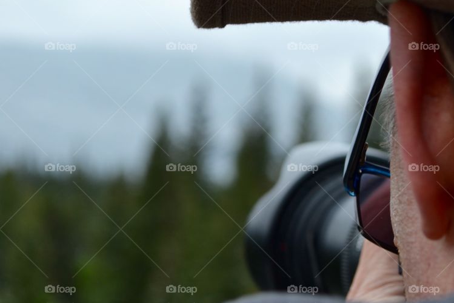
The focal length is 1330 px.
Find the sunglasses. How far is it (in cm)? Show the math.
Position in the image: (371, 173)
Edges: (373, 242), (388, 49)
Span in the image = √((388 - 373)² + (242 - 49)²) = 194 px
Physical span ≈ 6.2 cm
Distance from the camera = focal length × physical span / span in the image = 1330 × 6.2 / 194 = 42.5 cm
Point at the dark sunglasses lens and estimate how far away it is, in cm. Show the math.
Position in the image: (375, 209)
Edges: (368, 173), (382, 245)
Span in the image = √((382 - 368)² + (245 - 173)²) = 73 px
Physical span ≈ 2.3 cm
Distance from the camera = focal length × physical span / span in the image = 1330 × 2.3 / 73 = 41.9 cm
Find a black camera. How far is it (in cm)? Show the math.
Position in the image: (307, 224)
Edges: (287, 290), (331, 144)
Span in the image = √((331 - 287)² + (290 - 144)²) = 152 px
Physical span ≈ 6.0 cm
Distance from the camera = focal length × physical span / span in the image = 1330 × 6.0 / 152 = 52.5 cm
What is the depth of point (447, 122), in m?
0.31
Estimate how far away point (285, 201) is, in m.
0.52
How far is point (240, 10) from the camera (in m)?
0.36
